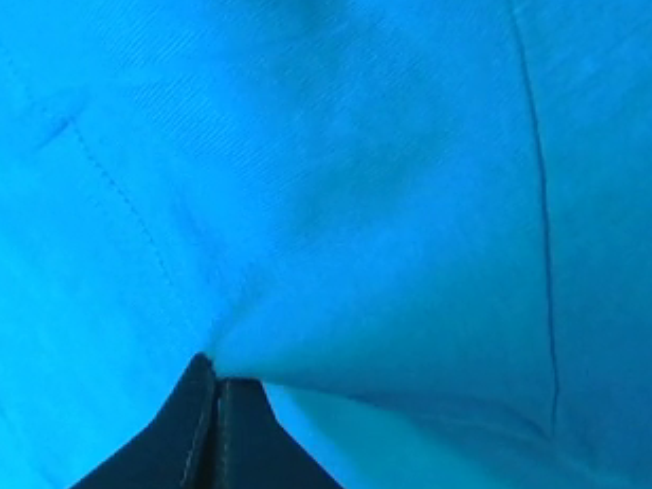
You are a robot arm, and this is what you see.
Q: Report the depth value at the surface at (587, 125).
A: 0.110 m.
Q: checking depth order, the surface at (587, 248) or the surface at (145, 75) nearer the camera?
A: The surface at (587, 248).
Q: From where this photo was taken, how far away is the surface at (109, 75)?
A: 0.156 m.
Q: Can you tell if the surface at (515, 420) is more than 0.2 m away from the camera? (Y/N)
A: N.
Q: Checking: how far is the surface at (587, 248) from the surface at (587, 125)?
A: 0.017 m.
Q: Is the distance from the camera to the surface at (471, 310) smaller than the distance from the camera to the surface at (77, 252)? (Y/N)
A: Y.
Q: What's the as-the-crow-flies distance from the surface at (515, 420) to the surface at (109, 75)?
A: 0.095 m.
